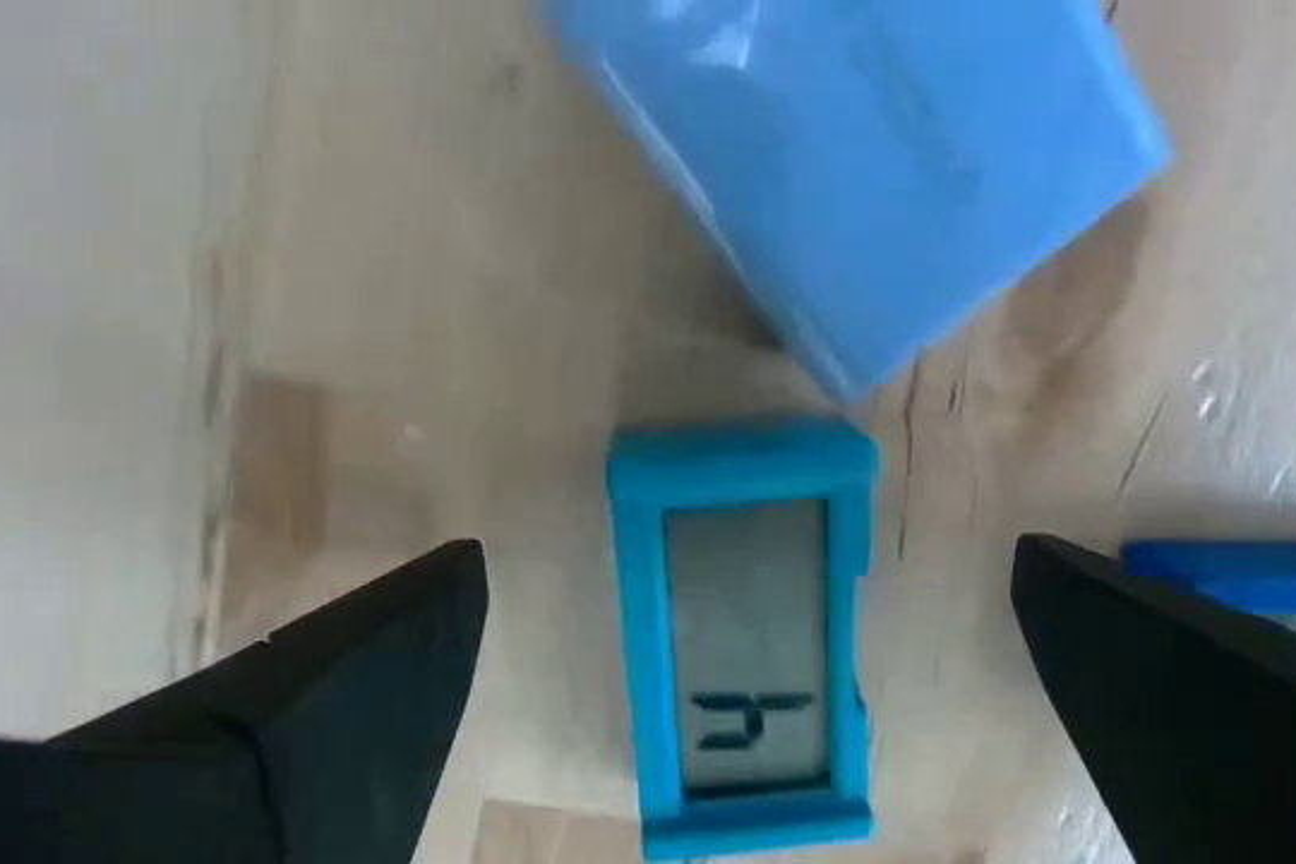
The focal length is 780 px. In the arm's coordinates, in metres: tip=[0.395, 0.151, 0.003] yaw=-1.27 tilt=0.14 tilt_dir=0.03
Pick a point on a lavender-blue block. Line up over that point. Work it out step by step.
Lavender-blue block: pixel (872, 166)
Where the gripper would land: (765, 563)
Error right in the picture ≈ 0.007 m
Error up in the picture ≈ 0.051 m
Picture right, in the arm's axes = (cos(yaw), sin(yaw)) = (cos(-1.27), sin(-1.27)) = (0.296, -0.955)
Picture up, in the arm's axes = (-sin(yaw), cos(yaw)) = (0.955, 0.296)
Move = error right × picture right + error up × picture up = 0.007 × (0.296, -0.955) + 0.051 × (0.955, 0.296) = (0.051, 0.008) m
Target = tip + move = (0.395, 0.151) + (0.051, 0.008) = (0.446, 0.159) m
Length of the move = √(0.051² + 0.008²) = 0.052 m
Already lined up (within 0.02 m)? 0.052 ≥ 0.02, so no
